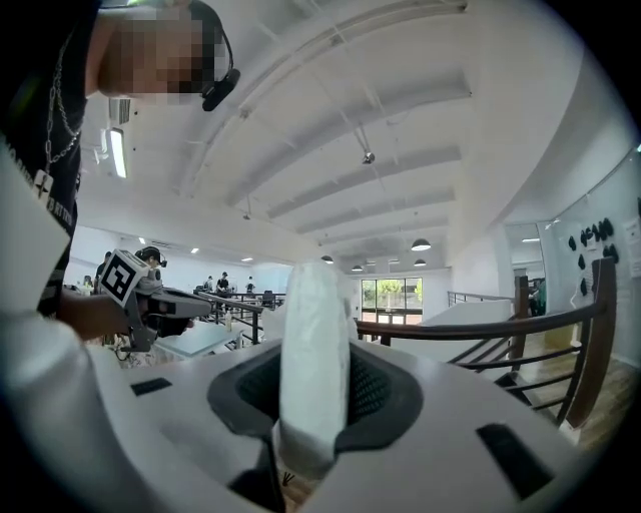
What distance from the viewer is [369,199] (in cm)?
409.0

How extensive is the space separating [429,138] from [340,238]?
455.3 centimetres

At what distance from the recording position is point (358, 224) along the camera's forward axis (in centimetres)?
526.7

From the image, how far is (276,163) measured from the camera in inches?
105.72

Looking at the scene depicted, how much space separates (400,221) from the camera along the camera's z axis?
4.912m

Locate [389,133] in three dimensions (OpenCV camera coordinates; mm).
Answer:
(1178, -2155, 2013)

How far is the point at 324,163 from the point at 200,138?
2.307 meters

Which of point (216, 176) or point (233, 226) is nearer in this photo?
point (216, 176)

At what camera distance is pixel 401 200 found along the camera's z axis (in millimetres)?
3943

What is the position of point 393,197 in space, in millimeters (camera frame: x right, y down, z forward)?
(2058, -1750, 3854)

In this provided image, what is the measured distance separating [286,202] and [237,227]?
1.712 m

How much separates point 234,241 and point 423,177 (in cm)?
541.1

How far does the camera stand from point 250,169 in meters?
2.819

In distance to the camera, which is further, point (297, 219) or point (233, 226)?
point (297, 219)

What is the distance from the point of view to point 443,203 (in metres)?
3.500

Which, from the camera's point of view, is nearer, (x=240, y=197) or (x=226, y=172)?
(x=226, y=172)

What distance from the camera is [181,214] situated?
312.7cm
